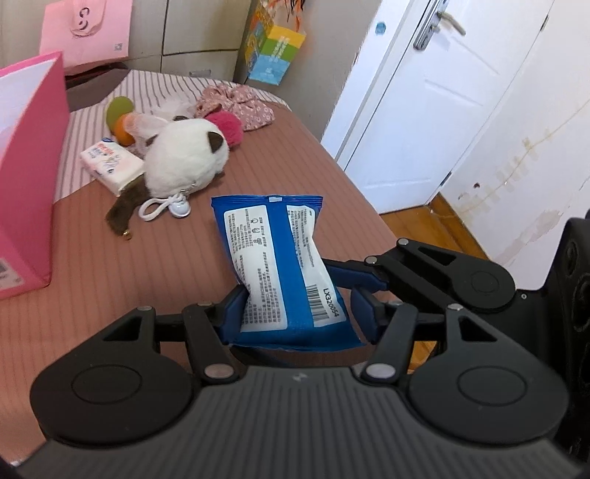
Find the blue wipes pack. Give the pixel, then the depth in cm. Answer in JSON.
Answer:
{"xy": [280, 265], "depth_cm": 15.4}

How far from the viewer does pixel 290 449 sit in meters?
0.036

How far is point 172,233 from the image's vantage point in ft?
0.749

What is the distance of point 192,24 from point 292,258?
1077 millimetres

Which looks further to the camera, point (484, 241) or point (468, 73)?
point (484, 241)

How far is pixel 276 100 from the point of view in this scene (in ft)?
1.499

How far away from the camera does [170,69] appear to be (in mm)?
884

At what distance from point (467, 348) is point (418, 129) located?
3.314ft

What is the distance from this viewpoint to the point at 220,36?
2.947 feet

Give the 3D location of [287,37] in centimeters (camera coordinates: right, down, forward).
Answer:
(-2.8, -52.5, 63.1)

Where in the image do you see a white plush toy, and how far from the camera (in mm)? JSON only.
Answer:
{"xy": [188, 158], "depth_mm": 218}

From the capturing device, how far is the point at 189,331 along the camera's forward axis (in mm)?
80

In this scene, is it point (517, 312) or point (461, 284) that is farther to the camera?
point (461, 284)

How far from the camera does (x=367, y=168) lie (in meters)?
0.974

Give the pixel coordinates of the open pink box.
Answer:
[26,155]

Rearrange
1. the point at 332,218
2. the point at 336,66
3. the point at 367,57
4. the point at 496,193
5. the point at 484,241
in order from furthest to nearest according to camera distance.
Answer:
the point at 484,241 → the point at 496,193 → the point at 336,66 → the point at 367,57 → the point at 332,218

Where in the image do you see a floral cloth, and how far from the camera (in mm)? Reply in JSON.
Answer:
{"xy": [243, 105], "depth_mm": 345}

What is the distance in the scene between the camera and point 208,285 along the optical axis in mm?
210

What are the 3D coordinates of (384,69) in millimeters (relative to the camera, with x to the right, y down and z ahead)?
(235, -423, 627)

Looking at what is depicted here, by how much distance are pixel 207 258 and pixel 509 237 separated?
150.8 cm

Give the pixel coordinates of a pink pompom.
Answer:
(227, 125)

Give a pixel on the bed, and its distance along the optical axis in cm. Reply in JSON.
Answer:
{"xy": [111, 258], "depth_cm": 19.3}

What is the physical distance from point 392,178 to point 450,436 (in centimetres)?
116.7
